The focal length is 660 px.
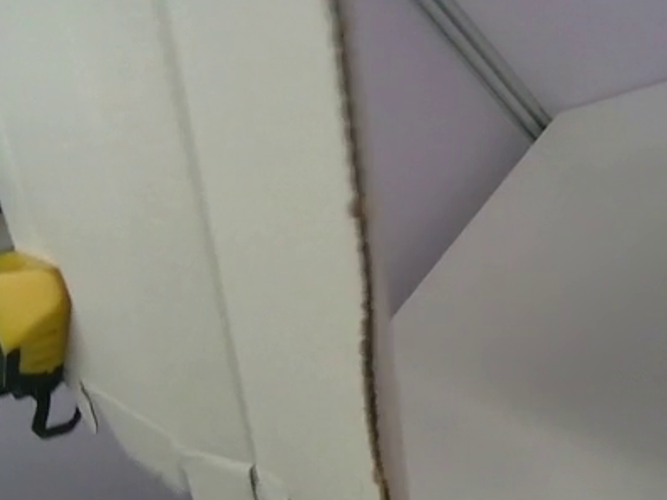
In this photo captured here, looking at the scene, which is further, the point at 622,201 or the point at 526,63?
the point at 526,63

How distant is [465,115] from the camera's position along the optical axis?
0.905 metres

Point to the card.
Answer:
(196, 233)

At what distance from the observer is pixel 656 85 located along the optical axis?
2.379 ft

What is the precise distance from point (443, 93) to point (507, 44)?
103mm

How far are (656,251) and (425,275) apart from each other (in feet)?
1.356

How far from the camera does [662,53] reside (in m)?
0.687

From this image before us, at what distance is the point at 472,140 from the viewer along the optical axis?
2.981 feet

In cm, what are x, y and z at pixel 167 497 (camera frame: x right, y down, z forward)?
(-21.0, 31.5, 83.7)

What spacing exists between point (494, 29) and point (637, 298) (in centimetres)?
49.7

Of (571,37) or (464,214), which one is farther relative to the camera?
(464,214)

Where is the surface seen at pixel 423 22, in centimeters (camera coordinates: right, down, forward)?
(12.1, -30.0, 88.4)

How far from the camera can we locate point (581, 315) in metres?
0.524

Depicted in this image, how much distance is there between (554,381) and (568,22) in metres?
0.463

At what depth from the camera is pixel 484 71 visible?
2.946ft

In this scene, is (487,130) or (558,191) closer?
(558,191)

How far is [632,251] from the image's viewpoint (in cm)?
53.4

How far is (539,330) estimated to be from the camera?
557 millimetres
